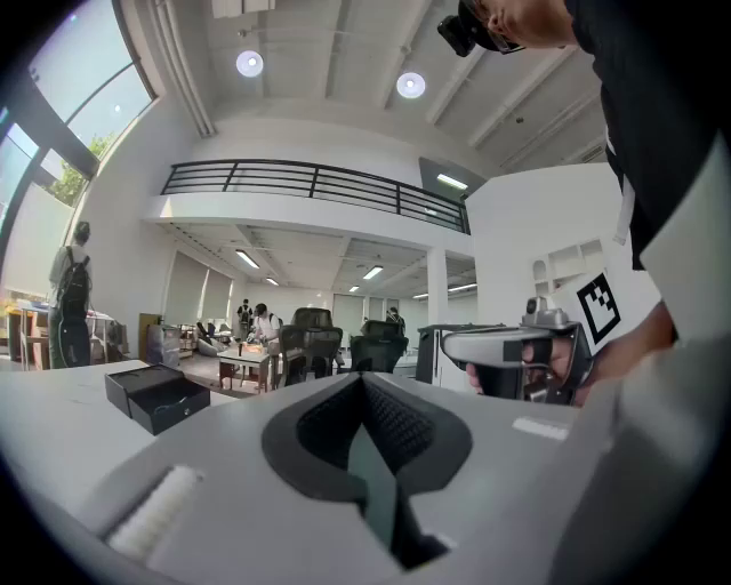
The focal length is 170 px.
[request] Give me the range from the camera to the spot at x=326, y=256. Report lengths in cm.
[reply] 408
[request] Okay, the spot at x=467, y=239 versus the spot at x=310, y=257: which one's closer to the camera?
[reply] spot at x=467, y=239
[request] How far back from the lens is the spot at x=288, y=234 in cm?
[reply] 309
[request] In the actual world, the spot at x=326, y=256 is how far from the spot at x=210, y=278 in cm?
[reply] 377
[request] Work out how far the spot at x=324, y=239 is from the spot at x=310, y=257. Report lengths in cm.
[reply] 116
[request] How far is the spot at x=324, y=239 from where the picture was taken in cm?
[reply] 320
